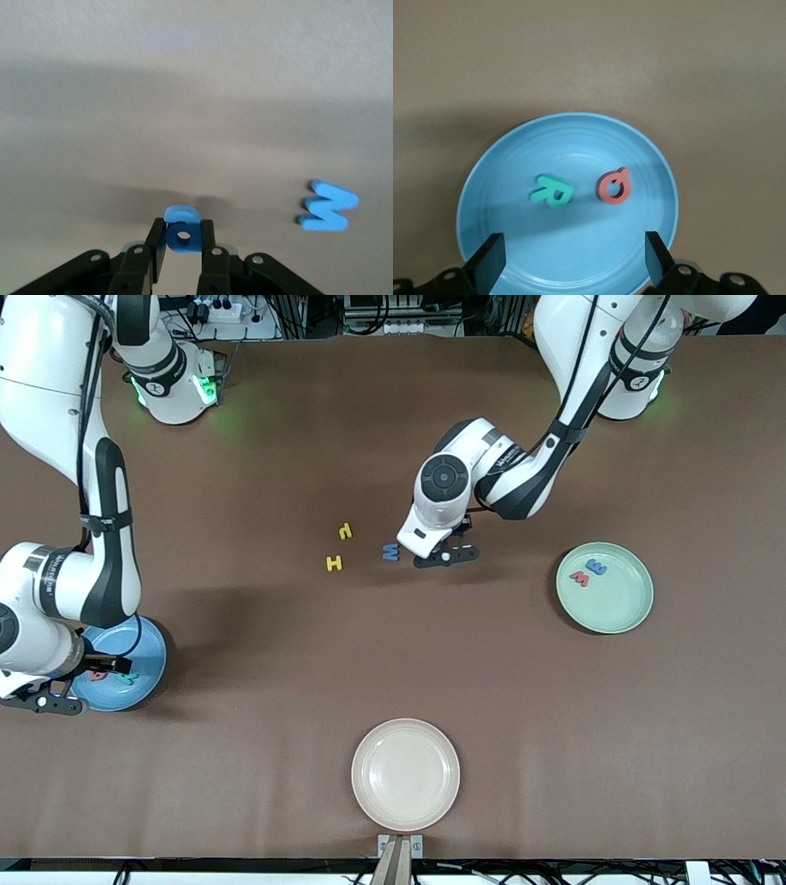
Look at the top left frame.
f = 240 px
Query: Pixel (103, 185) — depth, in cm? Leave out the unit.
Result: 17.9
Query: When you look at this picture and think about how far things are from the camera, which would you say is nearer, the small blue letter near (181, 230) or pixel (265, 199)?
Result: small blue letter near (181, 230)
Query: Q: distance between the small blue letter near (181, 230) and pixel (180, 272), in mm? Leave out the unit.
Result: 79
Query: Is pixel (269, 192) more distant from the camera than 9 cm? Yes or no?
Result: yes
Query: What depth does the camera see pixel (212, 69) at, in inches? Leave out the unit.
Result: 5.8
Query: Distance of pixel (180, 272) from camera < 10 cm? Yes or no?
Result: no
